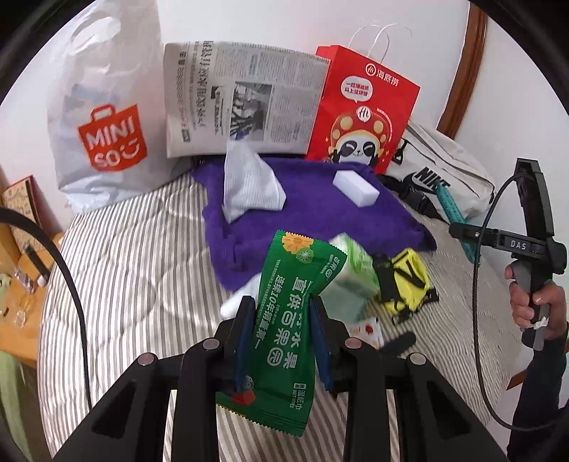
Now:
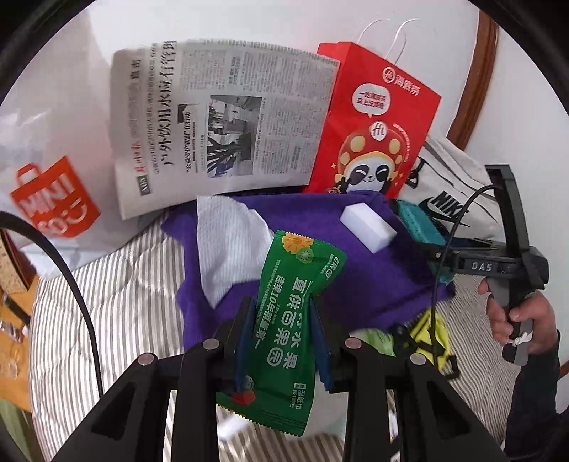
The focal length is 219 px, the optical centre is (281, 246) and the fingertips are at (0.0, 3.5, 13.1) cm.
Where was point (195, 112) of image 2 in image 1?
[223, 93]
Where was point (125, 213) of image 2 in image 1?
[170, 152]
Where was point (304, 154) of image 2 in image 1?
[303, 128]
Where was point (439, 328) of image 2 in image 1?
[417, 263]
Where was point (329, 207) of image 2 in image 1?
[324, 173]
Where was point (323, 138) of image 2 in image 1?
[317, 117]
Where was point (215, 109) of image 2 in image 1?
[238, 91]
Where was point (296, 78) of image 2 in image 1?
[297, 72]
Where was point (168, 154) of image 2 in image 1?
[203, 118]
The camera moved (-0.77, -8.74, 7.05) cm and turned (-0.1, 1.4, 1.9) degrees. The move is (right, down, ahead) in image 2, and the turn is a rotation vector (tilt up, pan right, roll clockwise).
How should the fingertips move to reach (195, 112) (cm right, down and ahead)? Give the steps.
Same point in image 1: (223, 93)
Lens distortion: too large to triangulate
Depth ≈ 19.4 cm
Right of the camera ≈ -9.4 cm
Down from the camera ≈ -14.8 cm
Offset = (right, down, depth) - fingertips = (-9.4, -14.8, 19.4) - (0.0, 3.5, 13.1) = (-9.4, -18.3, 6.3) cm
Between the fingers? no
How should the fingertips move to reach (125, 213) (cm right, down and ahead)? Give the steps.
Same point in image 1: (170, 152)
Lens distortion: too large to triangulate
Depth ≈ 16.5 cm
Right of the camera ≈ -14.5 cm
Down from the camera ≈ -3.2 cm
Offset = (right, down, depth) - fingertips = (-14.5, -3.2, 16.5) - (0.0, 3.5, 13.1) = (-14.5, -6.7, 3.4) cm
Between the fingers? no
